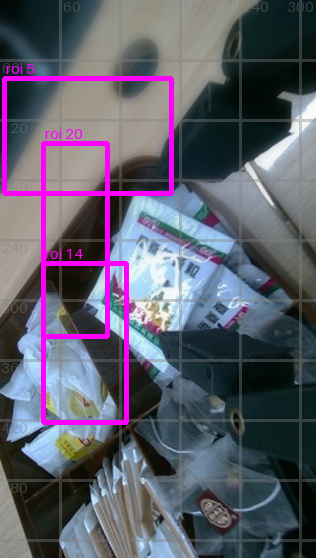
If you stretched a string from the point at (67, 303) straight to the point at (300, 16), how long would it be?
Around 200 mm
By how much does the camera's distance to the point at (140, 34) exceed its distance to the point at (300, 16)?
Around 200 mm
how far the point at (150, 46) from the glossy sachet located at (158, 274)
Around 216 mm
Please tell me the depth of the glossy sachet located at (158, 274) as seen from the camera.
Around 163 mm
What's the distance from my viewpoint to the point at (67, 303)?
Around 215 mm
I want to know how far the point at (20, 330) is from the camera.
Around 254 mm
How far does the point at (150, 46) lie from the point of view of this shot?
Around 246 mm
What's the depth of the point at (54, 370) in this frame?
Around 211 mm
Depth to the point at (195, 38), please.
Around 220 mm
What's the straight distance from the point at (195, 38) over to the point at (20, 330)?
Around 280 mm
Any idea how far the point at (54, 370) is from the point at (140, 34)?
Around 290 mm
